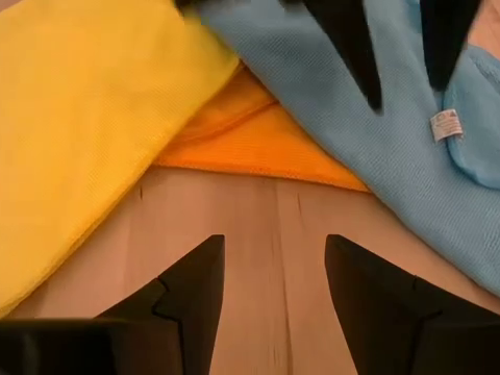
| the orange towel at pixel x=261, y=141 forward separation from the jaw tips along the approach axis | 13.4 cm |
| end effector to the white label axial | 14.3 cm |
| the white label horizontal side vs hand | right |
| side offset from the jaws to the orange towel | 0.4 cm to the left |
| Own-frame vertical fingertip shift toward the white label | up |
